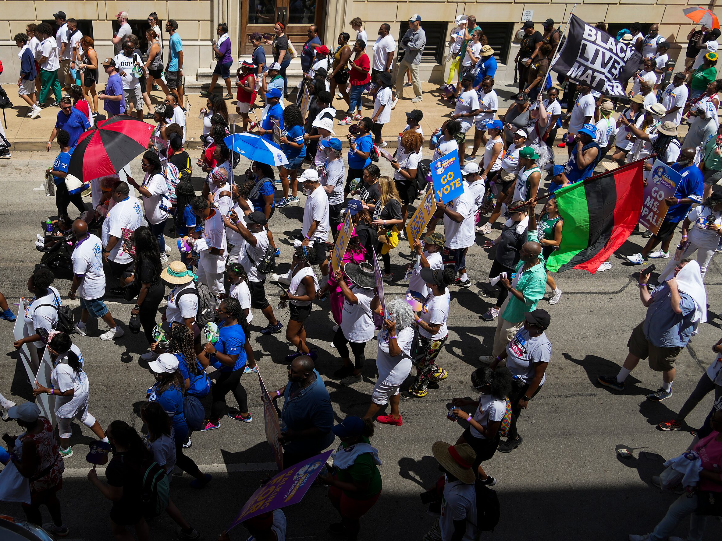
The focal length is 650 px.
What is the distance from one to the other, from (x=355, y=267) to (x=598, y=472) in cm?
342

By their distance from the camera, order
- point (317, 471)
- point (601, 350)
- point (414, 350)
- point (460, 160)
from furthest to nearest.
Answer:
point (460, 160), point (601, 350), point (414, 350), point (317, 471)

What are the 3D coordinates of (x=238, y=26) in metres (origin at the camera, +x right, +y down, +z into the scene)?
(-3.25, -6.51, 17.54)

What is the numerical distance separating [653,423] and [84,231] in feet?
22.9

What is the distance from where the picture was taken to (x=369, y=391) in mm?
7708

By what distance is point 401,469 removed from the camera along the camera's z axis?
6.66 metres

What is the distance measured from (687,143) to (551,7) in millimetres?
8261

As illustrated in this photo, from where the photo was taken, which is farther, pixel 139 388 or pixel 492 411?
pixel 139 388

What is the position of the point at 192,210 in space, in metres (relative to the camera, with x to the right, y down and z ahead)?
(-2.14, -0.77, 8.36)

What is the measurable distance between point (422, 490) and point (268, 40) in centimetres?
1418

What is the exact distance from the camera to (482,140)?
1461 cm

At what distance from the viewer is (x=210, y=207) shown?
819 cm

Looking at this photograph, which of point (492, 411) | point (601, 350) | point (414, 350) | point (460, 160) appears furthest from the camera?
point (460, 160)

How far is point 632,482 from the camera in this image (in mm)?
6623

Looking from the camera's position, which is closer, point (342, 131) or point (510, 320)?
point (510, 320)

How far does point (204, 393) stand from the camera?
6351mm

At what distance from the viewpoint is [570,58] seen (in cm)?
1201

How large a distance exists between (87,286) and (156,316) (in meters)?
1.11

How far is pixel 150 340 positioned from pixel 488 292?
16.0 feet

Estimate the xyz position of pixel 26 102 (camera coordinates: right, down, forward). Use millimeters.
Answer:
(-7705, -3886, 15295)

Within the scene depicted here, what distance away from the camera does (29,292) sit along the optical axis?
9.20 m

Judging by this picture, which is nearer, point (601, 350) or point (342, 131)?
point (601, 350)

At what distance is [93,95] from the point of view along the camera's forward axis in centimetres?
1547
